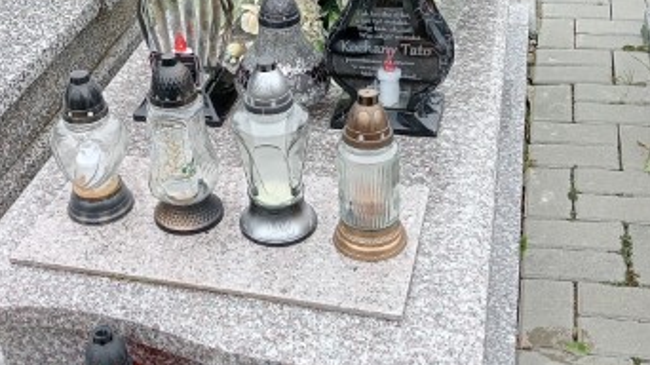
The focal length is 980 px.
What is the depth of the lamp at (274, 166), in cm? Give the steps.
Opposite edges: (264, 64), (280, 247)
Real span ≈ 30.3 cm
Span in the image = √((280 − 264)² + (247 − 64)²) = 184 px
Distance = focal length × real span ÷ span in the image = 980 × 30.3 ÷ 184 = 161.4 cm
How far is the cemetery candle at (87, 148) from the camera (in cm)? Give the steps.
Opposite edges: (75, 71), (105, 225)
Real span ≈ 25.1 cm
Span in the image = √((105 − 75)² + (225 − 71)²) = 157 px
Distance = focal length × real span ÷ span in the image = 980 × 25.1 ÷ 157 = 156.7 cm
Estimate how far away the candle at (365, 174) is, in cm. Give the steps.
Opposite edges: (370, 87), (369, 261)
Real span ≈ 27.7 cm
Span in the image = √((370 − 369)² + (261 − 87)²) = 174 px
Distance = focal length × real span ÷ span in the image = 980 × 27.7 ÷ 174 = 156.0 cm
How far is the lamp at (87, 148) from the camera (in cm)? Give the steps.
Opposite edges: (76, 70), (102, 225)
Real span ≈ 25.1 cm
Span in the image = √((102 − 76)² + (225 − 70)²) = 157 px
Distance = focal length × real span ÷ span in the image = 980 × 25.1 ÷ 157 = 156.7 cm
